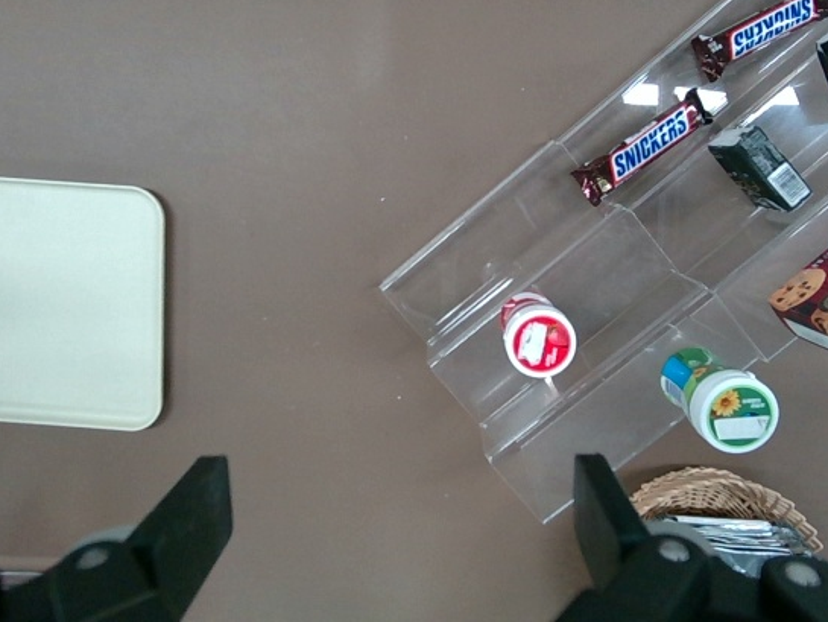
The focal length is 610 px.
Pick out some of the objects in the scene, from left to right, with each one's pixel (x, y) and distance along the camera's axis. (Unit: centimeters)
1. chocolate bar: [602, 175]; 52.4 cm
2. round wicker basket: [710, 491]; 59.6 cm
3. white green plastic jar: [731, 409]; 37.2 cm
4. chocolate bar: [746, 155]; 48.3 cm

